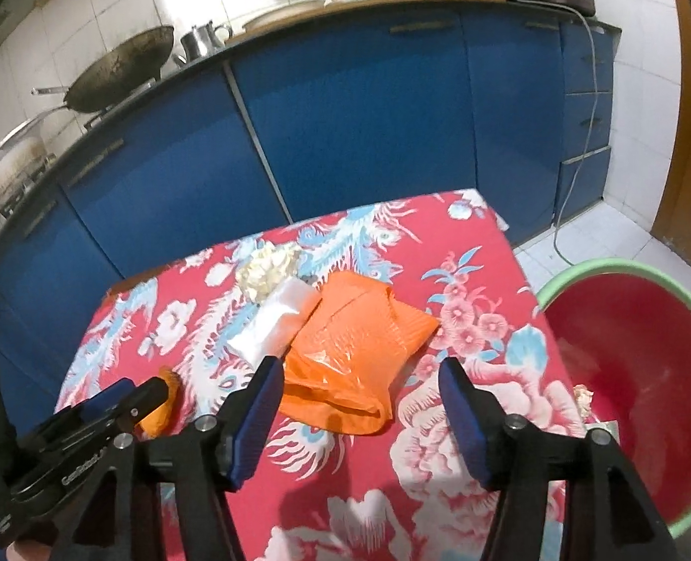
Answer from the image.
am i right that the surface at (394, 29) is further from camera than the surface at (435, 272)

Yes.

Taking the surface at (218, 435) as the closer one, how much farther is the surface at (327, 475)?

75 mm.

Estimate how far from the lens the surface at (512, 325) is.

179 mm.

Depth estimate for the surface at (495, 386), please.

156 mm.

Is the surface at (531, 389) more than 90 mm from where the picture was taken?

Yes.

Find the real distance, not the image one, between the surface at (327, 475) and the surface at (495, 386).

111 mm.

